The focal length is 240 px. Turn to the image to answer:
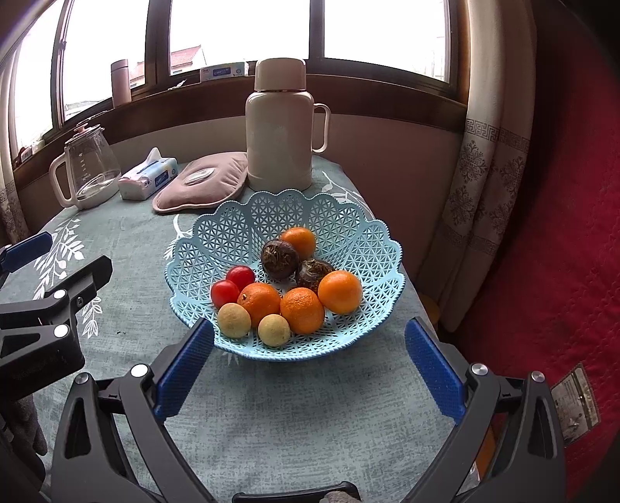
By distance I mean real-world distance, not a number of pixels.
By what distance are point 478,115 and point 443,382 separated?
0.82m

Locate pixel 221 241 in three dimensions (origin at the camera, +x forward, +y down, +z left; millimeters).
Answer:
(263, -15, 99)

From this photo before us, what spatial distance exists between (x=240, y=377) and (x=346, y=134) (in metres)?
0.67

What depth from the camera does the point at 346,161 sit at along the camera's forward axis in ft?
2.24

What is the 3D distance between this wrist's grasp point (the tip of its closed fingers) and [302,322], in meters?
0.06

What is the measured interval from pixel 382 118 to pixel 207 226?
61.5 cm

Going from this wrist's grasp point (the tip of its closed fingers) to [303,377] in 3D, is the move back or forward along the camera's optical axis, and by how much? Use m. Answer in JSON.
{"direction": "forward", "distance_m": 0.042}

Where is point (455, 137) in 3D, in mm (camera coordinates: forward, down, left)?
(649, -412, -525)

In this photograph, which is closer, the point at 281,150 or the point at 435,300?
the point at 281,150

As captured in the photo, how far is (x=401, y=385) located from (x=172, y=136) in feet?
2.46

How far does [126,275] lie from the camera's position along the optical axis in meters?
0.25

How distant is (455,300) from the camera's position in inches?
33.28

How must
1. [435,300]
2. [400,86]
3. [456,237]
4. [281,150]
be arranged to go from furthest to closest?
1. [435,300]
2. [456,237]
3. [400,86]
4. [281,150]

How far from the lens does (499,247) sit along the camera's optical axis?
0.69 meters

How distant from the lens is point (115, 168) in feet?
1.44

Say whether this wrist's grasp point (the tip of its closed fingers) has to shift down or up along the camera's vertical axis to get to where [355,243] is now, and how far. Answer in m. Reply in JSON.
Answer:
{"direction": "up", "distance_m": 0.048}

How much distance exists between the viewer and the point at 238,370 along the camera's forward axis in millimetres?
174

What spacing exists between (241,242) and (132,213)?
0.873 ft

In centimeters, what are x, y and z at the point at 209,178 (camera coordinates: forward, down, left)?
(36.9, -12.8, 16.6)

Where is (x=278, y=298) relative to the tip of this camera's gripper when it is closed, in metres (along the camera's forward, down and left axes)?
(0.069, 0.001, 0.026)

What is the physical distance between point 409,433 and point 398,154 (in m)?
0.75

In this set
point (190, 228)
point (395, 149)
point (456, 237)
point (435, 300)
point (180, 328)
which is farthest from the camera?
point (435, 300)

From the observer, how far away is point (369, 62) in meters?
0.58

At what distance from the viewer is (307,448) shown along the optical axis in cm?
12.3

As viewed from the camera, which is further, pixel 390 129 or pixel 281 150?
pixel 390 129

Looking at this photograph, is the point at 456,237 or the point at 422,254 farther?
the point at 422,254

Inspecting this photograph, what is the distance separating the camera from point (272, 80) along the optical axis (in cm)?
30.7
